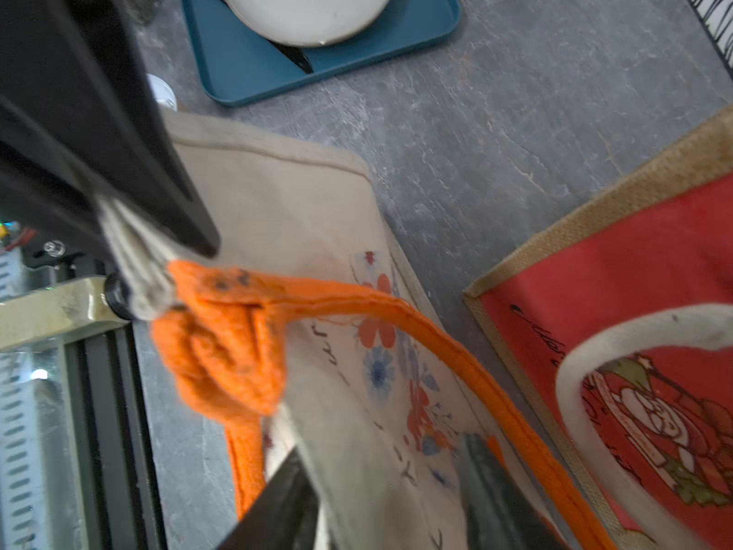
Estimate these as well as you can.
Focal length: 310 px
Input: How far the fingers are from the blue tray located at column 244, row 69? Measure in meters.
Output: The distance from the fingertips to the blue tray located at column 244, row 69 is 0.409 meters.
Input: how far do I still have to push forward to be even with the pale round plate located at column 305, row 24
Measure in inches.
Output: Projected onto the approach axis, the distance from the fingertips to the pale round plate located at column 305, row 24 comes to 14.7 inches.
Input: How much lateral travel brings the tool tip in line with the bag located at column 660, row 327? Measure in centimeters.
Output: The lateral offset of the bag located at column 660, row 327 from the gripper fingertips is 9.7 centimeters to the right.
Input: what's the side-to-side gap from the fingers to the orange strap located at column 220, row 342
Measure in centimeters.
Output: The horizontal offset in the image from the tool tip to the orange strap located at column 220, row 342 is 3.7 centimeters to the left.
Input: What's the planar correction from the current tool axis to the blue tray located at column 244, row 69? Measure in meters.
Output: Aligning the claw with the blue tray located at column 244, row 69 in the gripper's own frame takes 0.171 meters to the left and 0.126 meters up.
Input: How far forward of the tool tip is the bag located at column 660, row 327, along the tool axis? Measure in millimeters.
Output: The axial distance from the jaws to the bag located at column 660, row 327 is 30 millimeters.
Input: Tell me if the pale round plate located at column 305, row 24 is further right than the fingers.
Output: No.
